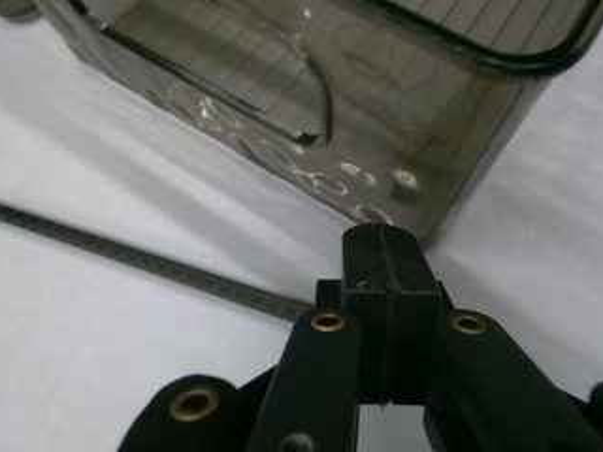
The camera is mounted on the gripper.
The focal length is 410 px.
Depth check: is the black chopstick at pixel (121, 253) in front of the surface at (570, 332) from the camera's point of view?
no
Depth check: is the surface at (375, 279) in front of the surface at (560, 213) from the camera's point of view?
yes
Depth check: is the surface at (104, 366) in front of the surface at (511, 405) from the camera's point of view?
no
